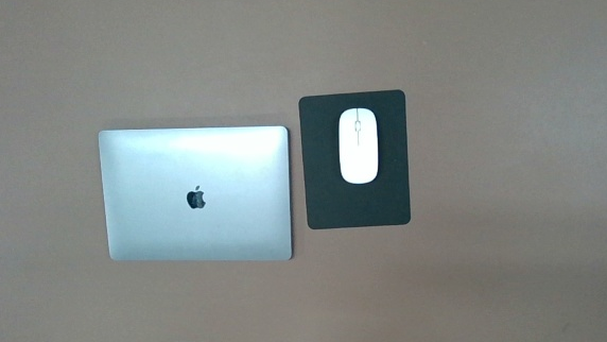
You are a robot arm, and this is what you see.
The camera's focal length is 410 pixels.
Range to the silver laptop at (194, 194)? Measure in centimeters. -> The silver laptop at (194, 194) sits about 65.5 centimeters away.
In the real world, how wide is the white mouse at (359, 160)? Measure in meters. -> It measures about 0.058 meters.
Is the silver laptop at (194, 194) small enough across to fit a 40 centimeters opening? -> Yep
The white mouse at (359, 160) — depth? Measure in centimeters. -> Depth: 63.3 centimeters.
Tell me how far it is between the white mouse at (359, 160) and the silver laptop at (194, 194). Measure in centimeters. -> roughly 26.7 centimeters
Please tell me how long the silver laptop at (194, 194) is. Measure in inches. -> I'd put the silver laptop at (194, 194) at 12.0 inches.
